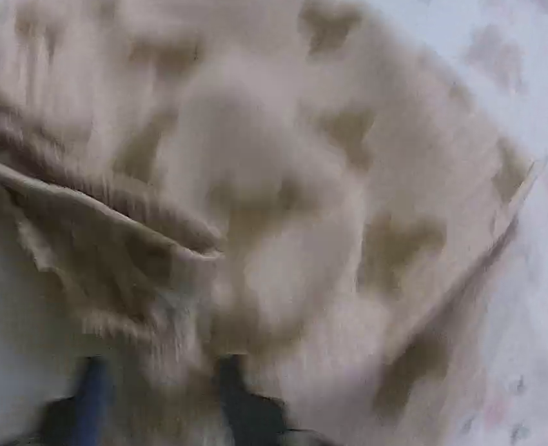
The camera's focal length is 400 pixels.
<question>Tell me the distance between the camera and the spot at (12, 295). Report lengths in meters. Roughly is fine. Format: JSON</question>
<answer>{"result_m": 0.15}</answer>
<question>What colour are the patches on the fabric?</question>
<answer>Olive brown</answer>
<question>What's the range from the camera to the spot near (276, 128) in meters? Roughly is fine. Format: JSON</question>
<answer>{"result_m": 0.19}</answer>
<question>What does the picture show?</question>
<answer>A blurry close view of a rumpled tan cloth with darker patches, with dark gripper fingers at the bottom edge.</answer>
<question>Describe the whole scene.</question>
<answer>A crumpled tan cloth with olive-brown patches fills most of the view, with a folded edge on the left. It lies on a pale surface with faint markings, visible on the right. Two dark gripper fingers reach in from the bottom, and the image is blurry.</answer>
